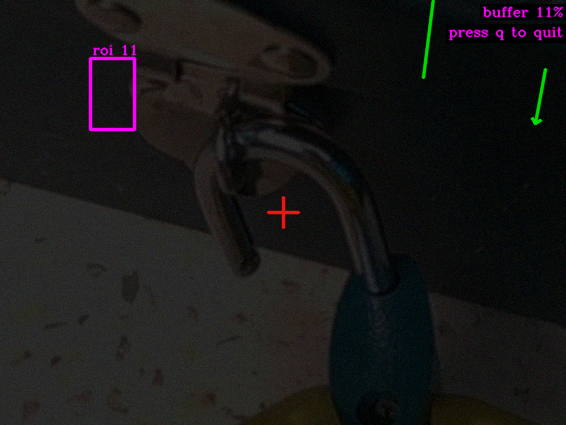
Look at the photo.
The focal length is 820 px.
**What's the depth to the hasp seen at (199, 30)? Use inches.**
about 2.7 inches

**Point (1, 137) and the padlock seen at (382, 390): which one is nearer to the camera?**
the padlock seen at (382, 390)

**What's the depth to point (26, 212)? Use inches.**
about 5.4 inches

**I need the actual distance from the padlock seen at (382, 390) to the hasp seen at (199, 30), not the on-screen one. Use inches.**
about 1.6 inches

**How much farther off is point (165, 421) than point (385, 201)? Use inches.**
about 1.0 inches

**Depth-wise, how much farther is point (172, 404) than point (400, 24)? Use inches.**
about 2.5 inches

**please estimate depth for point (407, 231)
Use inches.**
about 4.2 inches

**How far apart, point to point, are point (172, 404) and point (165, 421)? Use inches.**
about 0.1 inches

